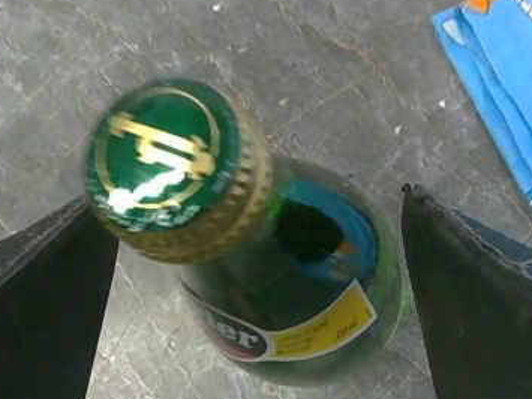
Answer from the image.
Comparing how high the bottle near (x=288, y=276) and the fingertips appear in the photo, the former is lower.
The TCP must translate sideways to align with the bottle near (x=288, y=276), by 7mm to the right.
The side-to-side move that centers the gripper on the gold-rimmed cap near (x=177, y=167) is 11mm to the left.
